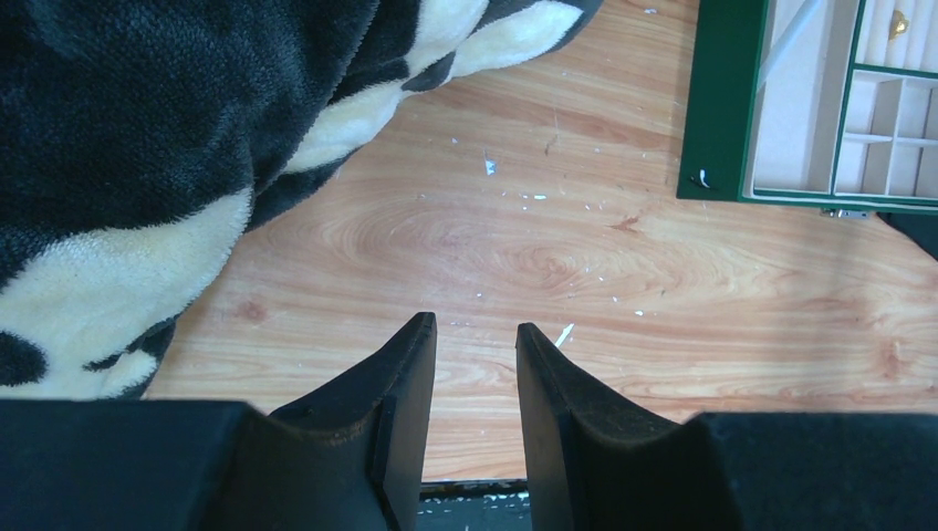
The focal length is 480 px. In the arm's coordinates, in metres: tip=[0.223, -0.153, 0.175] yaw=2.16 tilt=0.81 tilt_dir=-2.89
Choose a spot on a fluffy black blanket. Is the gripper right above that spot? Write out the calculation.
Fluffy black blanket: at (190, 107)
Going straight down, the gripper lands at: (393, 266)
Gap right in the picture ≈ -0.075 m
Gap up in the picture ≈ 0.059 m
Picture right, in the arm's axes = (cos(yaw), sin(yaw)) = (cos(2.16), sin(2.16)) = (-0.556, 0.831)
Picture up, in the arm's axes = (-sin(yaw), cos(yaw)) = (-0.831, -0.556)
Move = gap right × picture right + gap up × picture up = -0.075 × (-0.556, 0.831) + 0.059 × (-0.831, -0.556) = (-0.007, -0.095) m
Goal = tip + move = (0.223, -0.153) + (-0.007, -0.095) = (0.216, -0.248) m
Distance to move = √((-0.007)² + (-0.095)²) = 0.095 m
Lined up (within 0.02 m)? 0.095 ≥ 0.02, so no
